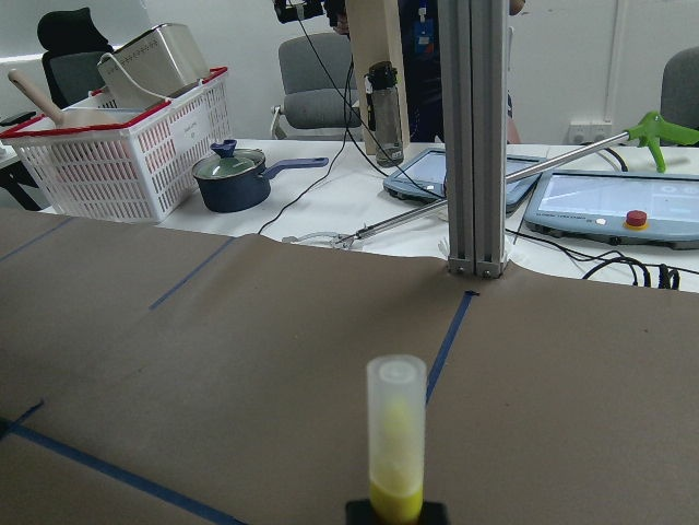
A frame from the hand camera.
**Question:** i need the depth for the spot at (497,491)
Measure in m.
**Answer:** Maybe 0.396m.

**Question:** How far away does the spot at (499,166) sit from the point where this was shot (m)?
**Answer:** Roughly 0.539m from the viewpoint.

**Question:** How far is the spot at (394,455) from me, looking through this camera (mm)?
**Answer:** Its depth is about 134mm.

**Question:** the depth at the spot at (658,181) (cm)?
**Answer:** About 91.7cm.

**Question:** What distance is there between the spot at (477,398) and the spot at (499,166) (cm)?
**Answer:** Roughly 24.2cm in a straight line.

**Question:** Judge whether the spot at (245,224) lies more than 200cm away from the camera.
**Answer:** No.

